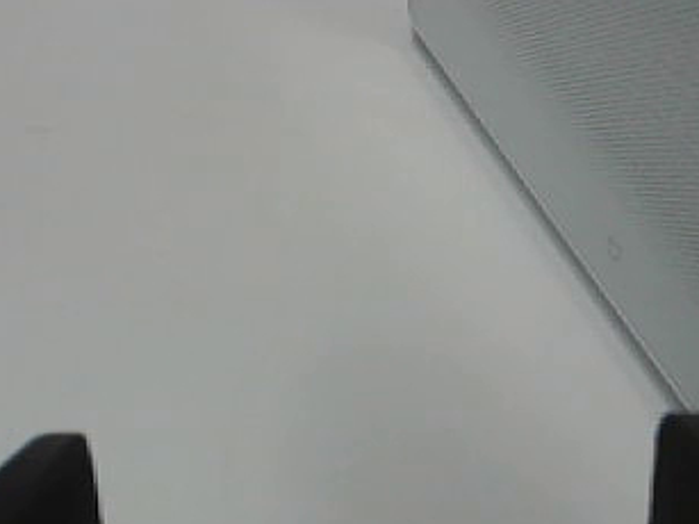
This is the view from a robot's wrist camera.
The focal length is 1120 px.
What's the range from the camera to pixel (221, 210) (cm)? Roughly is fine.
In camera coordinates, pixel (221, 210) has a depth of 48 centimetres.
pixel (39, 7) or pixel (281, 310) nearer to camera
Out of pixel (39, 7) and pixel (281, 310), closest to the camera is pixel (281, 310).
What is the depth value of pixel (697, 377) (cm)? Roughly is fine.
From the viewpoint of this photo, pixel (697, 377) is 40 centimetres away.
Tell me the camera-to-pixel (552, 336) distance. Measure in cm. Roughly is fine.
Pixel (552, 336) sits 44 centimetres from the camera.
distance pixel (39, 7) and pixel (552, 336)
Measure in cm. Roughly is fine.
The real-world distance between pixel (39, 7) and pixel (552, 336) is approximately 31 centimetres.
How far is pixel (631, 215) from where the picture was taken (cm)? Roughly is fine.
The distance between the lens and pixel (631, 215) is 40 centimetres.
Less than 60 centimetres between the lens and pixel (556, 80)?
Yes.
